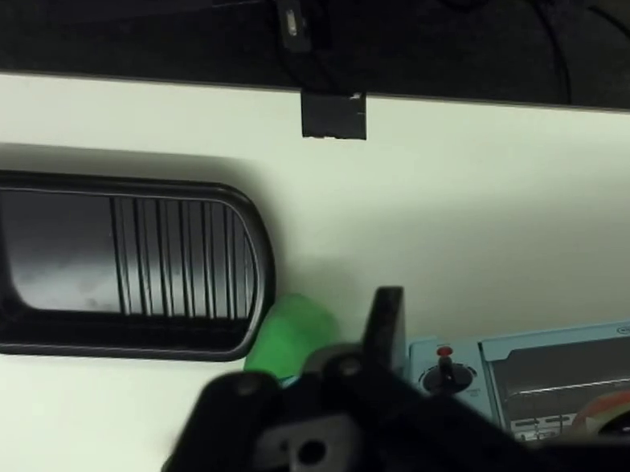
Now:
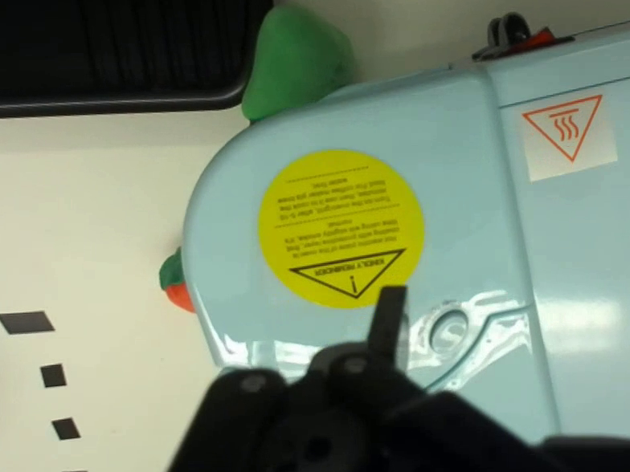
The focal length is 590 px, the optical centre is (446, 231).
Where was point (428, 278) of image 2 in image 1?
out of view
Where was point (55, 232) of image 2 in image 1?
[75, 423]
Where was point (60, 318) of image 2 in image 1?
out of view
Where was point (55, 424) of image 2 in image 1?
out of view
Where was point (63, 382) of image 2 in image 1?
out of view
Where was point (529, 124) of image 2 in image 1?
out of view
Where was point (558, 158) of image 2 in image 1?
out of view
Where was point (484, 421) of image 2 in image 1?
on the gripper
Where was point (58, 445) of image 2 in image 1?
out of view
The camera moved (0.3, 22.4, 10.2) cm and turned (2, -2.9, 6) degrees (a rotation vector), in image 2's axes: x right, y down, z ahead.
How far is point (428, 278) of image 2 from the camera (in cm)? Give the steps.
In image 1: out of view, so can't triangulate
Depth ≈ 23.8 cm
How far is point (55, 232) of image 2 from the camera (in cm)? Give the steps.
In image 1: (75, 423)
Lens distortion: small
Without the rotation = (75, 423) rotated by (-2, 2.9, -6) degrees = (133, 476)
Disparity in y = 476 − 232 = 244 px
Pixels from centre = 476 − 231 = 245 px
Depth = (focal length × move down − pixels from centre × move ahead) / disparity = (590 × 22.4 − 245 × 10.2) / 244 = (13216 − 2499) / 244 = 10717 / 244 = 43.9 cm
